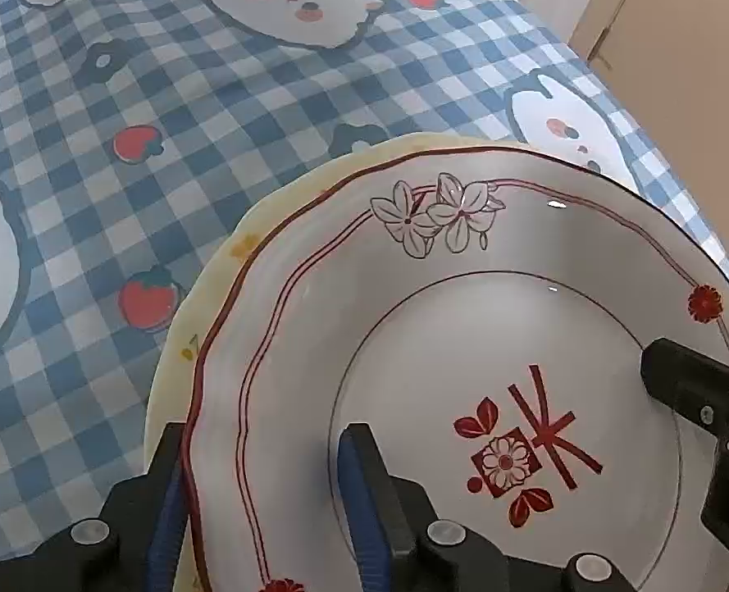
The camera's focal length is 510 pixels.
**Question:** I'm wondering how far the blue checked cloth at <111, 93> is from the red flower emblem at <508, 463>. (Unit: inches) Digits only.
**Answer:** 9.1

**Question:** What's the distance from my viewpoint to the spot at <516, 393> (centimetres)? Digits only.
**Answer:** 14.2

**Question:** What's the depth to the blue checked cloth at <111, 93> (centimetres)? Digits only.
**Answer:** 20.8

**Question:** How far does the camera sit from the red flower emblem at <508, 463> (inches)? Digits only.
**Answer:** 5.2

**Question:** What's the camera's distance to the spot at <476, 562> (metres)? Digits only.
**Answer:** 0.072

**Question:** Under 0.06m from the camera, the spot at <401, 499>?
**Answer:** No

